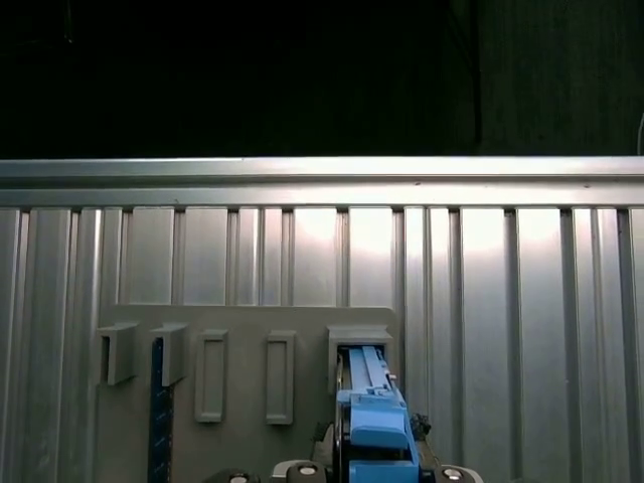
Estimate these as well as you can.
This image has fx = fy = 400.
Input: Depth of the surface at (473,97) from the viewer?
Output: About 104.8 centimeters
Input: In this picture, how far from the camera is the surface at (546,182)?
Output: About 28.1 centimeters
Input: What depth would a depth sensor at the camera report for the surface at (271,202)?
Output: About 28.3 centimeters
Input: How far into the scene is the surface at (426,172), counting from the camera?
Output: About 28.1 centimeters
